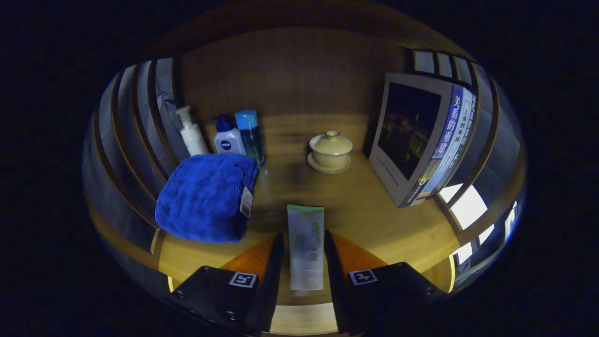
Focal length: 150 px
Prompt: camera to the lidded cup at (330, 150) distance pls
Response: 11.0 inches

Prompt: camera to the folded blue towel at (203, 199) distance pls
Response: 7.4 inches

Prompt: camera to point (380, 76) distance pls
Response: 9.6 inches

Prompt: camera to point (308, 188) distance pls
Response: 11.2 inches

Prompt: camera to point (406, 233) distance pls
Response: 7.5 inches

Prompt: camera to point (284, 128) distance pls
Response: 13.1 inches

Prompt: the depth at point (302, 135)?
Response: 13.8 inches

